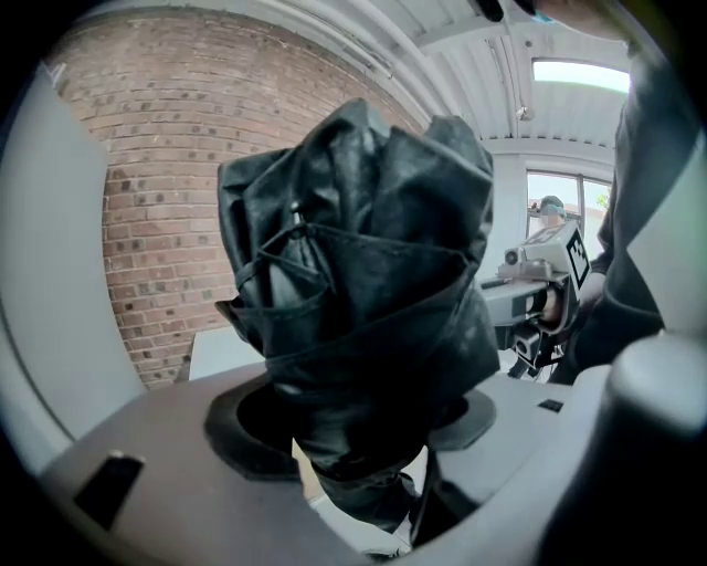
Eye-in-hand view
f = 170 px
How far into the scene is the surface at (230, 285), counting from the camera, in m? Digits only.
0.650
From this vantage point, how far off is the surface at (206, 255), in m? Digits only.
0.553
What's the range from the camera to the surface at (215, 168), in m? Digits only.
0.489
